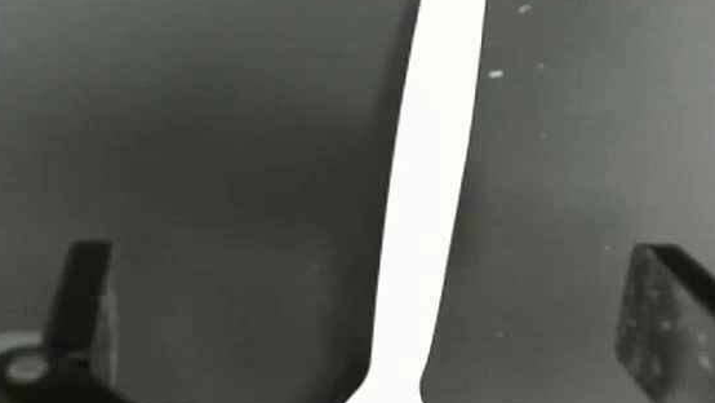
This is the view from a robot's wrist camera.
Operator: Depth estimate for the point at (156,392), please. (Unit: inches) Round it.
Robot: 8 in
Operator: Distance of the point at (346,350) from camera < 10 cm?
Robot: nope
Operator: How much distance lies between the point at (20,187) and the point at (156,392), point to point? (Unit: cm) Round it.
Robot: 5 cm
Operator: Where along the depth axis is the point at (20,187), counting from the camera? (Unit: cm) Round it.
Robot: 19 cm
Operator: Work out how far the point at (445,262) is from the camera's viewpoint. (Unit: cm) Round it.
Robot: 20 cm
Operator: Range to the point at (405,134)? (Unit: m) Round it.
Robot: 0.19 m
